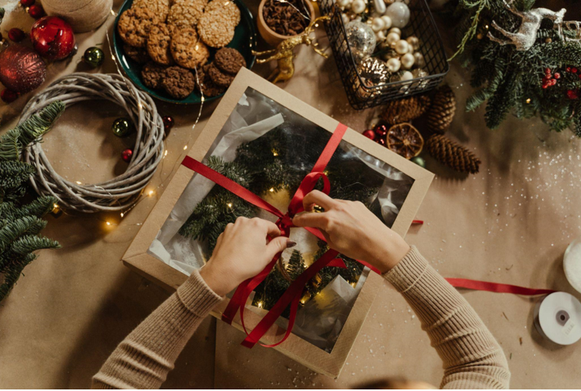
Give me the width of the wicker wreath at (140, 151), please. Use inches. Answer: My estimate is 9.1 inches.
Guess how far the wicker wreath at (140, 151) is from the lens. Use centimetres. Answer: Roughly 77.3 centimetres from the viewpoint.
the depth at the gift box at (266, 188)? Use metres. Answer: 0.694 metres, roughly.
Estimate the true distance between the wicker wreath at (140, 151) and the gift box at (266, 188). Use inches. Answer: It comes to 8.9 inches.
